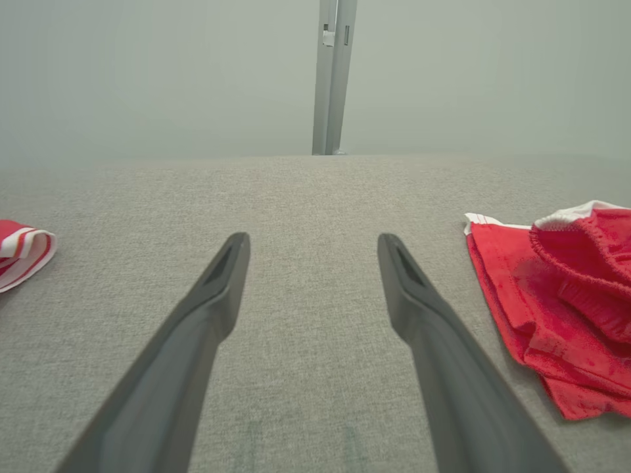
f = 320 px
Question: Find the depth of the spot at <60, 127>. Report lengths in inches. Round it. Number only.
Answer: 22

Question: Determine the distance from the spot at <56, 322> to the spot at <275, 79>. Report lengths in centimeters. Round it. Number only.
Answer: 58

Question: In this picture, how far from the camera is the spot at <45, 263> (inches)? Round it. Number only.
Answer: 8

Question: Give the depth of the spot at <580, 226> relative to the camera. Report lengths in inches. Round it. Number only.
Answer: 8

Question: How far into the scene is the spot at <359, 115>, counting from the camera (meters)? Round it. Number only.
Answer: 0.72

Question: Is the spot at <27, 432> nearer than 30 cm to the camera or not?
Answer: Yep

